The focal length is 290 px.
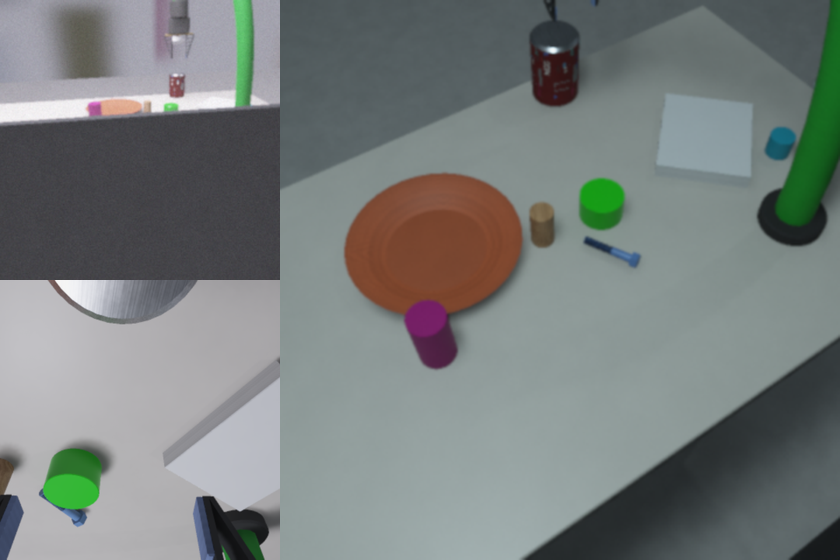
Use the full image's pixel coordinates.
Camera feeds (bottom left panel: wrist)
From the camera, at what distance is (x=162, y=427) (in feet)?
1.034

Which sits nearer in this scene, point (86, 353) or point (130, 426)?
point (86, 353)

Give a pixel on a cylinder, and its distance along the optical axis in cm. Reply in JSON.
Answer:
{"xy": [73, 479], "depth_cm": 30.4}

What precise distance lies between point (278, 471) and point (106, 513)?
9.12 inches

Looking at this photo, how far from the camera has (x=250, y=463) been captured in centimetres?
32.0

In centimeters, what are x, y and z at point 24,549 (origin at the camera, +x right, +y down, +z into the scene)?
(-18.8, 21.0, 46.5)

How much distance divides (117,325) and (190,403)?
109 millimetres

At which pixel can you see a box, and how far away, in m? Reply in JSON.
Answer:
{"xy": [258, 440], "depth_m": 0.298}

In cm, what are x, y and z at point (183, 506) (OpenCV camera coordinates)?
(6.2, 12.2, 40.6)

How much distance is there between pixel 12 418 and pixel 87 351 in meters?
0.115

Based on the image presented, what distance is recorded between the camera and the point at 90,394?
286mm

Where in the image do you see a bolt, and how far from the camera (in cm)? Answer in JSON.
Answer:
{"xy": [75, 515], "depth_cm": 38.9}

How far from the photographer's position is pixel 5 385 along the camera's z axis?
10.85 inches

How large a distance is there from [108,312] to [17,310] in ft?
0.463

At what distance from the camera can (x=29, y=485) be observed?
36.8 cm

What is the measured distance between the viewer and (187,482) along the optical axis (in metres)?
0.374

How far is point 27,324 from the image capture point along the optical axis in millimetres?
240

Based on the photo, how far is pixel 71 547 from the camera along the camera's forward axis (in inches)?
18.31
